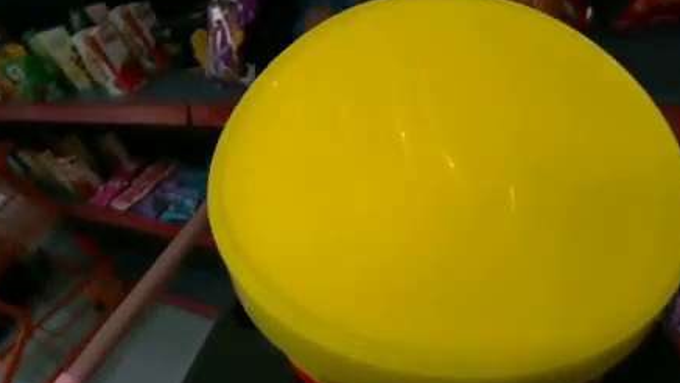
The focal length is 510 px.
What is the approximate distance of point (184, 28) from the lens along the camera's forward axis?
1011mm

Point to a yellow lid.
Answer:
(450, 187)

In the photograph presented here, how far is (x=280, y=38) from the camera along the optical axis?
0.855 meters

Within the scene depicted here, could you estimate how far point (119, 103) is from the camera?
107.1cm

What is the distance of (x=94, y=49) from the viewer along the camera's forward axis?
106.0 cm

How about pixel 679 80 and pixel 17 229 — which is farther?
pixel 17 229

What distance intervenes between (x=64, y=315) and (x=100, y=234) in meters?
0.346

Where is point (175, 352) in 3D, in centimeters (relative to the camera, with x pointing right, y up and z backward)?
(-54.1, -53.3, -172.9)

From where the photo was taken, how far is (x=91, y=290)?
2014mm

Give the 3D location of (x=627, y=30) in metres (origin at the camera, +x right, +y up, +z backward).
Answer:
(0.358, 0.201, -0.603)

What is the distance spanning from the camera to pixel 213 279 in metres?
1.712

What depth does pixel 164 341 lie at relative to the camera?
1.778 m

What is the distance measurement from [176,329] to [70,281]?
685 mm

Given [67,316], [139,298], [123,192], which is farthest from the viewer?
[67,316]

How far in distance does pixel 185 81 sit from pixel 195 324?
40.50 inches

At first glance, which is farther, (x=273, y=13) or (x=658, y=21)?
(x=273, y=13)

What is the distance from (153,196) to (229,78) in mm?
733

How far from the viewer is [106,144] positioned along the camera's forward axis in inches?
65.43
